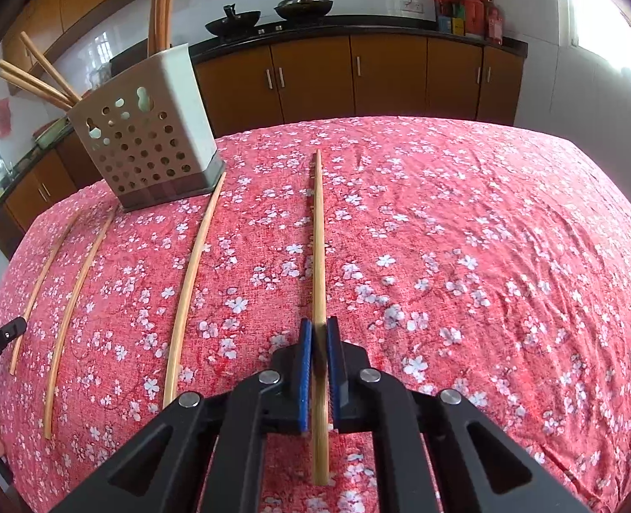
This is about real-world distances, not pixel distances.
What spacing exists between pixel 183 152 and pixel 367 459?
0.253 m

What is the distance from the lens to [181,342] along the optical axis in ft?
0.429

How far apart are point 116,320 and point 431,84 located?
1.565 metres

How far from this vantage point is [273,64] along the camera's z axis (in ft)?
3.189

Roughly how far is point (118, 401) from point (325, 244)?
17.2 centimetres

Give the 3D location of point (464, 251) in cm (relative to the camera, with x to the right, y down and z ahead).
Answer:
(9.8, -0.3, 15.2)

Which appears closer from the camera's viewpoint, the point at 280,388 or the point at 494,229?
the point at 280,388

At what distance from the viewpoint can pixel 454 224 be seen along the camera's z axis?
169 millimetres

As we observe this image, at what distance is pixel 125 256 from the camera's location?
0.615 feet

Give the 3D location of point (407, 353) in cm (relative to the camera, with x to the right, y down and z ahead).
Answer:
(4.5, 4.7, 11.6)

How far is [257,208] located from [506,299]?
190mm

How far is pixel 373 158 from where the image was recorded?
237 millimetres

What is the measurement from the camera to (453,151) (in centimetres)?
24.2

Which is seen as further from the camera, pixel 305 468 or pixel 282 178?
pixel 282 178

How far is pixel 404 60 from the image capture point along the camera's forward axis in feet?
3.225

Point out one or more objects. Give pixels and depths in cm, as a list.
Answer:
- chopstick [319,261]: 15.6 cm

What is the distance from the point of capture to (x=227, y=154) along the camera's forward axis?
278mm

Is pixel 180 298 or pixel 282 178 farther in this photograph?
pixel 282 178
